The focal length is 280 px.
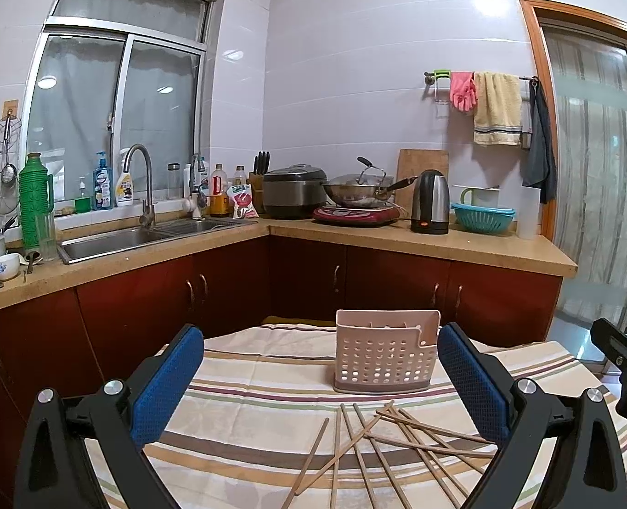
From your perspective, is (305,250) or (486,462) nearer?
(486,462)

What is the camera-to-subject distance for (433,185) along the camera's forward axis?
0.908 meters

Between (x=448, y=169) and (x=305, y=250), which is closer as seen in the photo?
(x=305, y=250)

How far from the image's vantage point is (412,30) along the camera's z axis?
1102 mm

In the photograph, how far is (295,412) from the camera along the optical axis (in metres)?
0.425

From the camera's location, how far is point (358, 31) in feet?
4.147

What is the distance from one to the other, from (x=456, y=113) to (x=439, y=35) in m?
0.469

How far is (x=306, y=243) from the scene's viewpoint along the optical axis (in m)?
1.067

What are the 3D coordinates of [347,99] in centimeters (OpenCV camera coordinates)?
(18.5, -87.3, 142.4)

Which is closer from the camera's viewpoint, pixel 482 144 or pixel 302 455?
pixel 302 455

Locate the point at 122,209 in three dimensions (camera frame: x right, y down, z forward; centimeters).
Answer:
(-89.4, -20.6, 109.3)

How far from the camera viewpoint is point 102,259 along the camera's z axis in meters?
0.609

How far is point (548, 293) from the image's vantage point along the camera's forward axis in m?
0.622

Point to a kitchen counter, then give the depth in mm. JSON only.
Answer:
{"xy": [413, 238], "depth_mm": 878}

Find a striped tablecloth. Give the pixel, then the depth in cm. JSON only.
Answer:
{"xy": [248, 392], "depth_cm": 46.9}

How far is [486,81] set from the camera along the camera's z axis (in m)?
0.915

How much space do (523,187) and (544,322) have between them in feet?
1.775

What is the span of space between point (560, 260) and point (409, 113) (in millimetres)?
1014

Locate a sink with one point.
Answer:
(115, 241)

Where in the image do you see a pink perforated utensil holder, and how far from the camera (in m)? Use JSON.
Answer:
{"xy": [386, 353], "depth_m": 0.440}

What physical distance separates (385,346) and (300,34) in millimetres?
1927
